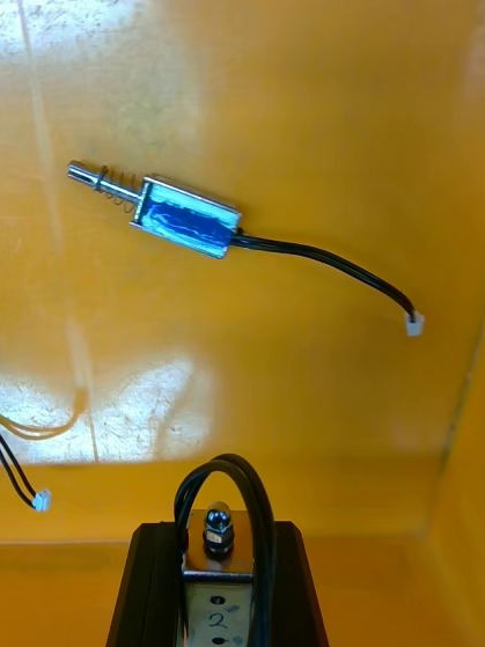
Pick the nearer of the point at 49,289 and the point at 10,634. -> point at 49,289
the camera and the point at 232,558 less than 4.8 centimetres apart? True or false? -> false
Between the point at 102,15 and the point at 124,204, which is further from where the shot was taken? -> point at 124,204
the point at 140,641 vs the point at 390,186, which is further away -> point at 390,186
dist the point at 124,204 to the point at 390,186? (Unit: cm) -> 8.6
